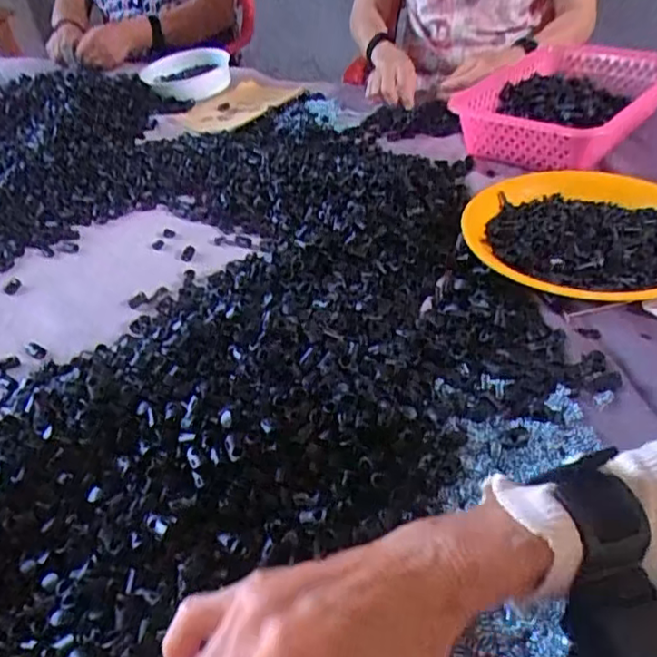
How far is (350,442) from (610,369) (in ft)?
0.783

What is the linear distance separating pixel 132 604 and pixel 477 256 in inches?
17.16

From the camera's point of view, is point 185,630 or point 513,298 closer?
point 185,630

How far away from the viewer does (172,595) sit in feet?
1.265

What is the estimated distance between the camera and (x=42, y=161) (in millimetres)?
881

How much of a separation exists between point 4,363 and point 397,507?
0.417 m

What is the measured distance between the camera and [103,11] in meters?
1.536

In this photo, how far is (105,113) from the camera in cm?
100.5

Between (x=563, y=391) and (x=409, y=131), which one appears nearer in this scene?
(x=563, y=391)

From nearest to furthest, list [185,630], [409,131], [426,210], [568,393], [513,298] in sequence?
[185,630] < [568,393] < [513,298] < [426,210] < [409,131]

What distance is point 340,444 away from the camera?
0.431 metres

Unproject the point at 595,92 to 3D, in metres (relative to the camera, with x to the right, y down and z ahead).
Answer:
(0.393, -0.348, 0.907)

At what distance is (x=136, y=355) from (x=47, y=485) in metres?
0.127

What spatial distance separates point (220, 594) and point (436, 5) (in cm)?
107.5

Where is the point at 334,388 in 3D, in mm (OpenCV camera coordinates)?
(5, 46, 471)

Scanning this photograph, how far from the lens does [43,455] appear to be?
0.447 meters

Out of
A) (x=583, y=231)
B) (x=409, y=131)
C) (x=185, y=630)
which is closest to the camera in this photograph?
(x=185, y=630)

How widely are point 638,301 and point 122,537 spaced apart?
0.466 metres

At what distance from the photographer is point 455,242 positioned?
671 mm

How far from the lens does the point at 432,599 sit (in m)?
0.232

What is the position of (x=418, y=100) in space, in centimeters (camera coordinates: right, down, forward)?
(14.4, -36.4, 98.5)

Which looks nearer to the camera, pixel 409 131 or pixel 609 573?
pixel 609 573

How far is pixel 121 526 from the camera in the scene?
16.38 inches
